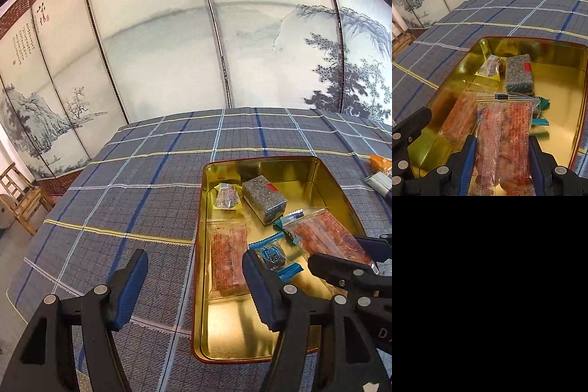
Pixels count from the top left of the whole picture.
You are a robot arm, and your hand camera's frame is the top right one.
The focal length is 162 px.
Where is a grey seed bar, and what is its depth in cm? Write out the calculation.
Pixel: (518, 74)
Endpoints: (505, 75), (532, 74)
Span in pixels = sqrt((532 - 505)**2 + (75 - 74)**2) = 27 px
Actual span ~ 3.5 cm
Depth = focal length * actual span / span in pixels = 162 * 3.5 / 27 = 21.0 cm
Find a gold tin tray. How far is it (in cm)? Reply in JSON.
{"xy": [568, 88], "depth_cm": 20.5}
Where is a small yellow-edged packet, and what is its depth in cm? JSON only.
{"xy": [491, 68], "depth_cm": 23.9}
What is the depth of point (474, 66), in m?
0.247
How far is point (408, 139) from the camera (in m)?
0.102
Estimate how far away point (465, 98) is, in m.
0.215
